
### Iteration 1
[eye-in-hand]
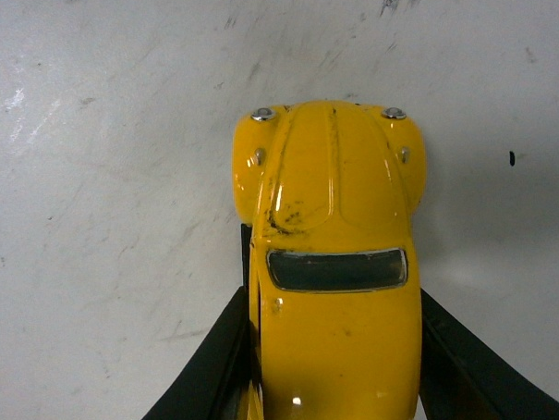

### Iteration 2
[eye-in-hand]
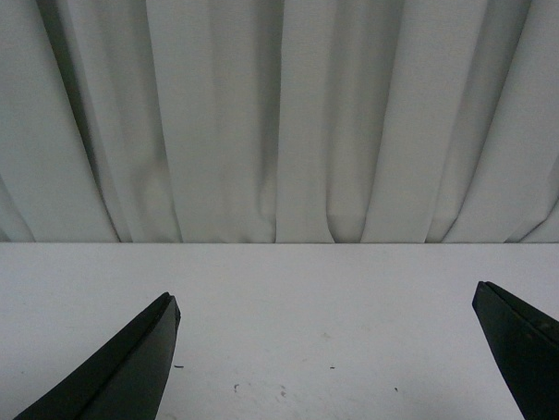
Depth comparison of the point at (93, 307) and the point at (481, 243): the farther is the point at (481, 243).
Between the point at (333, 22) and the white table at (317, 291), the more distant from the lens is the white table at (317, 291).
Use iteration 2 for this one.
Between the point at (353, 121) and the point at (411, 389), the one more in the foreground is the point at (411, 389).

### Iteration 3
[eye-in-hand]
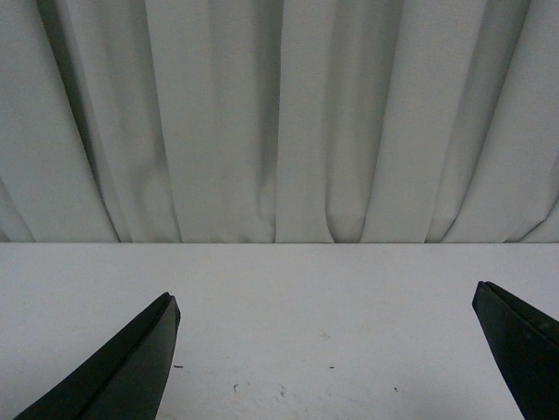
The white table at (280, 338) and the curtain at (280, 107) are 10.2 inches apart.
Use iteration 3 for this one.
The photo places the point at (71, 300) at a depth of 18.3 inches.
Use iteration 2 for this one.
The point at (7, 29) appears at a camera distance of 15.2 inches.
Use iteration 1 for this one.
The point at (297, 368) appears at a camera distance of 2.9 inches.
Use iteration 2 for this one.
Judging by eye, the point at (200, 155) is 18.2 inches from the camera.
